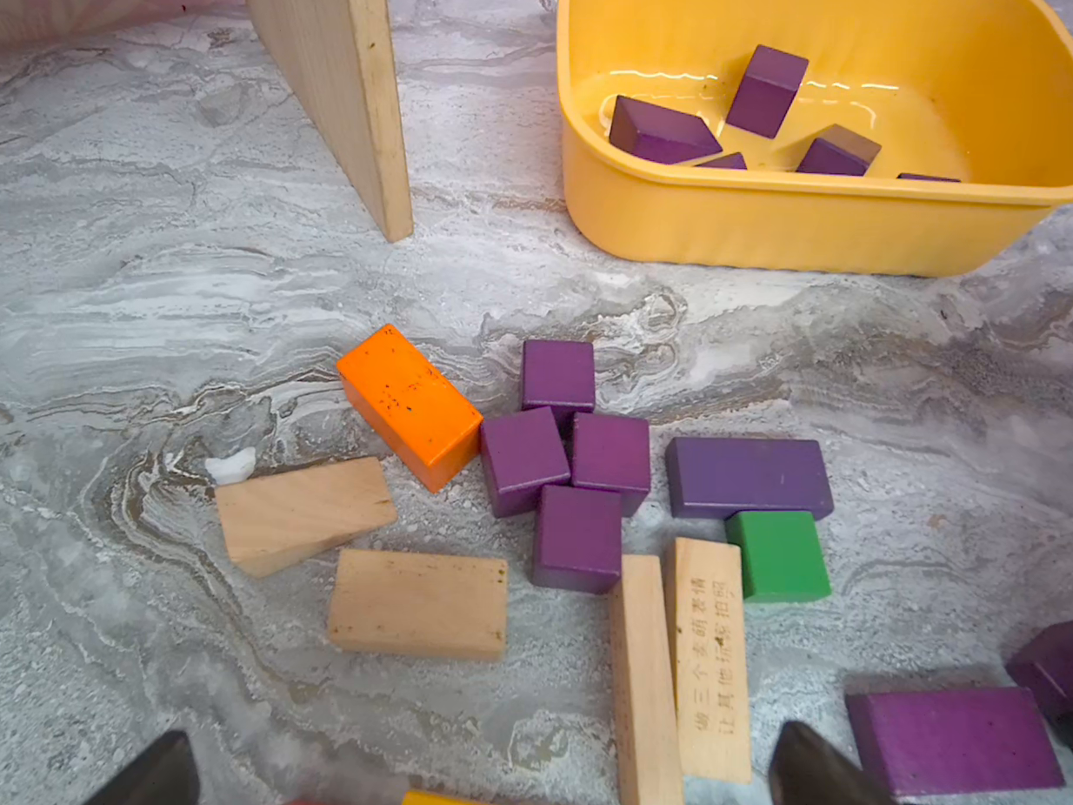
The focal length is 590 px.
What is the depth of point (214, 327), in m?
0.28
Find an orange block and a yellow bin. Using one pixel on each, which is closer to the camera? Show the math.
Orange block: at (397, 388), depth ~ 23.6 cm
Yellow bin: at (948, 69), depth ~ 33.1 cm
Compare the depths: 23.6 < 33.1
Answer: orange block
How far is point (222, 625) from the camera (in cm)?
22.3
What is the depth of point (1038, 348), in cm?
28.3
